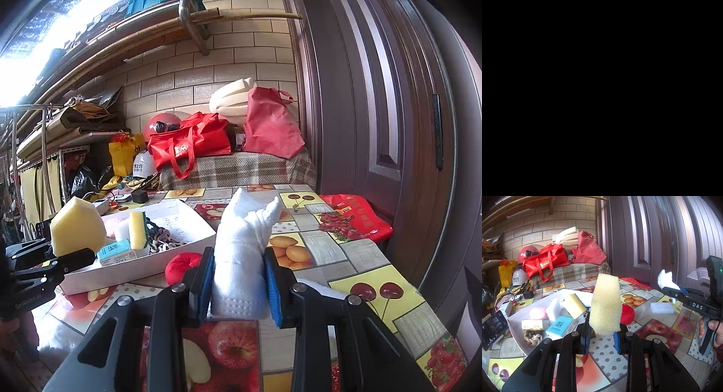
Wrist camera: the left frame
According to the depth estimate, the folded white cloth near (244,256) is 97 millimetres from the camera.
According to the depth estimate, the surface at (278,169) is 765 millimetres from the camera.
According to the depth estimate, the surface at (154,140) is 833 millimetres from the camera.
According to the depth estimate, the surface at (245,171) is 811 millimetres from the camera.
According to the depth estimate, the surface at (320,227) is 376 millimetres from the camera.
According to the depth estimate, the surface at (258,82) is 984 millimetres from the camera.
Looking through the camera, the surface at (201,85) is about 1010 millimetres away.
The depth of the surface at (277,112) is 741 millimetres.
